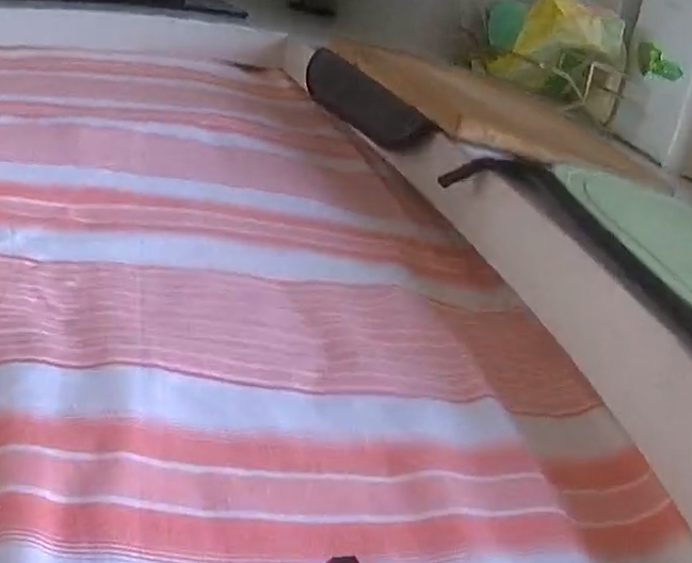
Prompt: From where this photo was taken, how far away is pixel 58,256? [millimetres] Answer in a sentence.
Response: The z-distance from the camera to pixel 58,256 is 282 millimetres.

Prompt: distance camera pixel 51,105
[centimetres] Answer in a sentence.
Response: In camera coordinates, pixel 51,105 has a depth of 48.5 centimetres.

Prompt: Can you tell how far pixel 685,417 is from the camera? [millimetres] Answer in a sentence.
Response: Relative to the camera, pixel 685,417 sits at a depth of 237 millimetres.

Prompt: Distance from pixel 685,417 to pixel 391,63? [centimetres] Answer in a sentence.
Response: Measured point to point, pixel 391,63 and pixel 685,417 are 43.2 centimetres apart.

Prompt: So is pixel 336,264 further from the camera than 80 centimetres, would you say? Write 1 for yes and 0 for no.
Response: 0

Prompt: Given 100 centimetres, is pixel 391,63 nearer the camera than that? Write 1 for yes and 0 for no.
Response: 1

